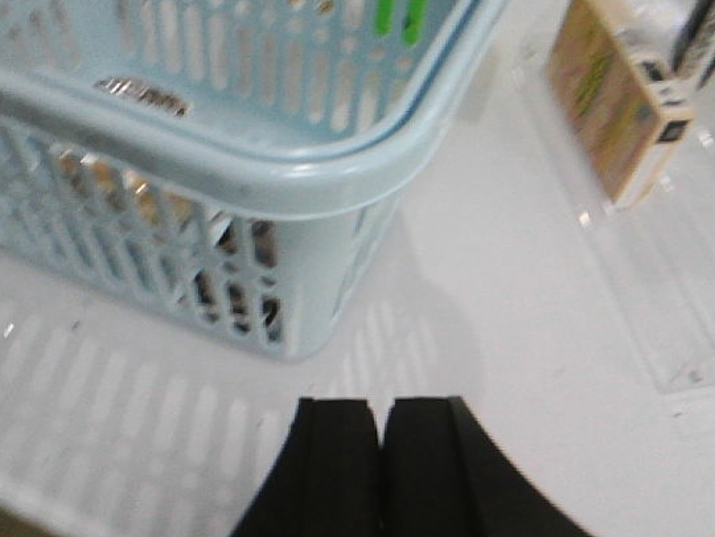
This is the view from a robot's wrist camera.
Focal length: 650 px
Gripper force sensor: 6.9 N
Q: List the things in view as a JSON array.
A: ["light blue plastic basket", "small cardboard box", "clear plastic tray or sheet", "white table", "black gripper fingers"]
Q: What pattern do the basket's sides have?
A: Rows of elongated slots
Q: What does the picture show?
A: A black gripper is above a white surface holding a light blue plastic basket, with a small box on something clear to the right.
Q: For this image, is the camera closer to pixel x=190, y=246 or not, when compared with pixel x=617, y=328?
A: yes
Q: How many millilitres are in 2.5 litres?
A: There are 2,500 millilitres in 2.5 litres.
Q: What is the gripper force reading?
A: 6.9 N
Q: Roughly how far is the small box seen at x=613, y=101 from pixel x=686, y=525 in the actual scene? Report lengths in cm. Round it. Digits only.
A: 27
